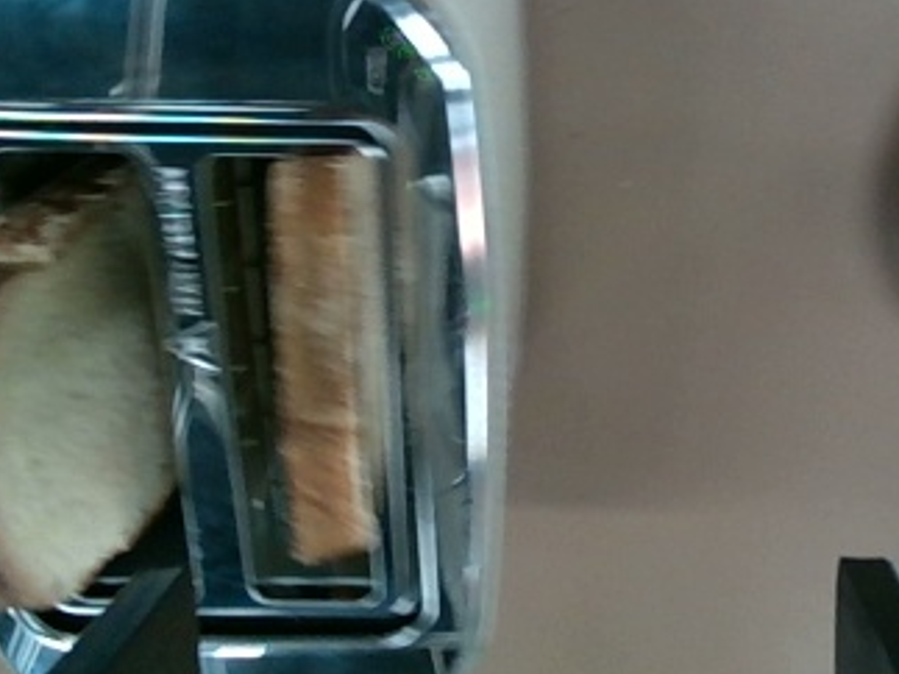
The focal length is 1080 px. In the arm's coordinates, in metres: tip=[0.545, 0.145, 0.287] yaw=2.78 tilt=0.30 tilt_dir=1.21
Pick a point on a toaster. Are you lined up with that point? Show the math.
Toaster: at (196, 321)
Going straight down, the gripper lands at: (565, 55)
Error right in the image ~ -0.093 m
Error up in the image ~ -0.018 m
Image right, in the arm's axes = (cos(yaw), sin(yaw)) = (cos(2.78), sin(2.78)) = (-0.935, 0.354)
Image up, in the arm's axes = (-sin(yaw), cos(yaw)) = (-0.354, -0.935)
Move = error right * image right + error up * image up = -0.093 * (-0.935, 0.354) + (-0.018) * (-0.354, -0.935) = (0.093, -0.016) m
Goal = tip + move = (0.545, 0.145) + (0.093, -0.016) = (0.638, 0.129) m
Distance to move = sqrt(0.093**2 + (-0.016)**2) = 0.094 m
Lined up (within 0.02 m)? 0.094 >= 0.02, so no
